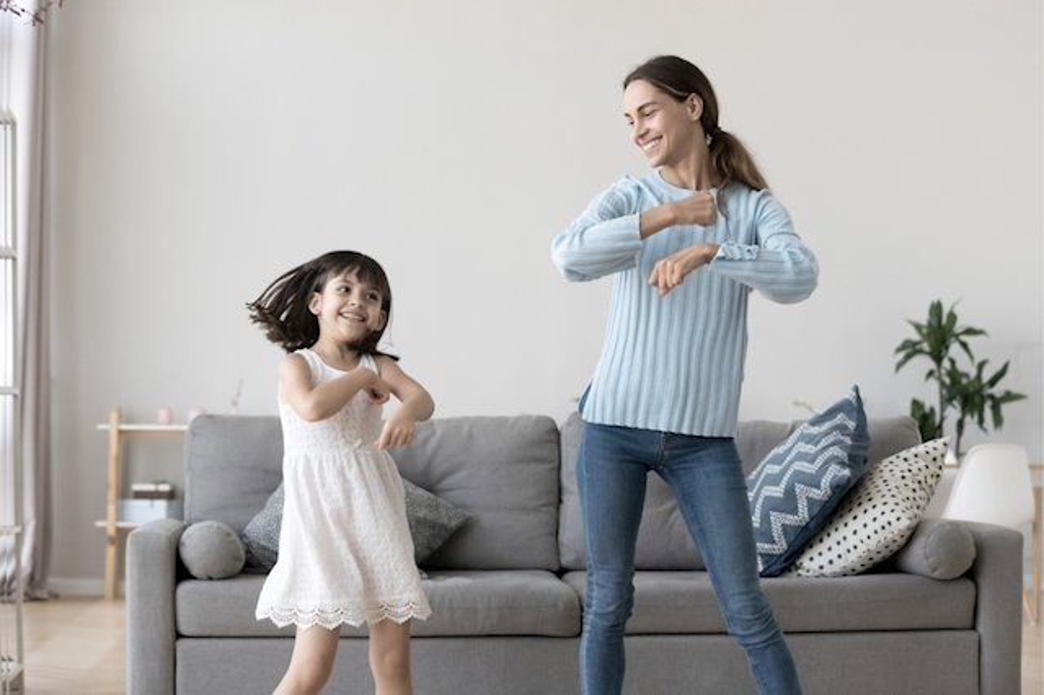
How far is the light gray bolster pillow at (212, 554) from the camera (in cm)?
332.2
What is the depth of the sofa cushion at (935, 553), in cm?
334.0
